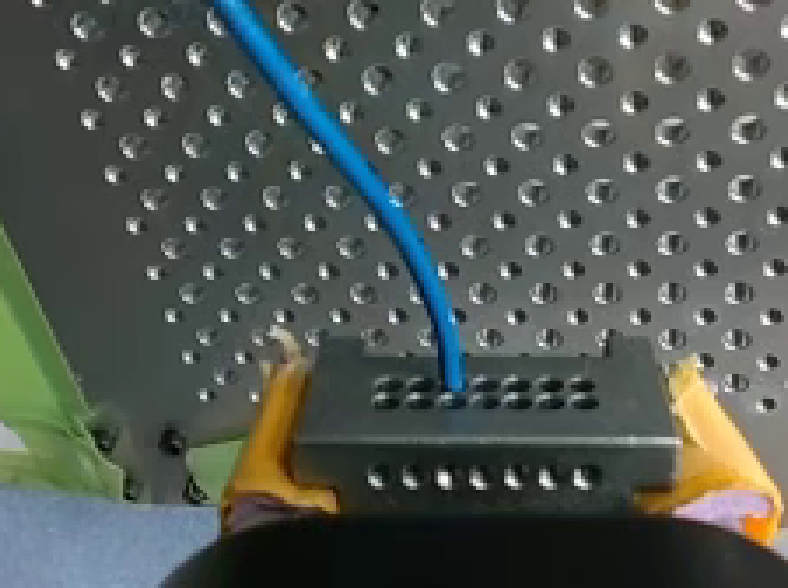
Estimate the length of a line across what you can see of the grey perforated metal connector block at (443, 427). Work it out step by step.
Actual size ≈ 4.0 cm
Edges: (295, 427), (674, 427)
Apparent size = 674 − 295 = 379 px
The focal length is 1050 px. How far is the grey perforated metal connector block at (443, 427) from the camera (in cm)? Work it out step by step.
Depth = focal length × actual size ÷ apparent size = 1050 × 4.0 ÷ 379 = 11.1 cm
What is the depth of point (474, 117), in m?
0.297
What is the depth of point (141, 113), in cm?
31.3
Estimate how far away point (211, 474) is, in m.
0.417
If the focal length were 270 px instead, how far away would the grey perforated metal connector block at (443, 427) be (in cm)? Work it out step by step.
Depth = focal length × actual size ÷ apparent size = 270 × 4.0 ÷ 379 = 2.8 cm
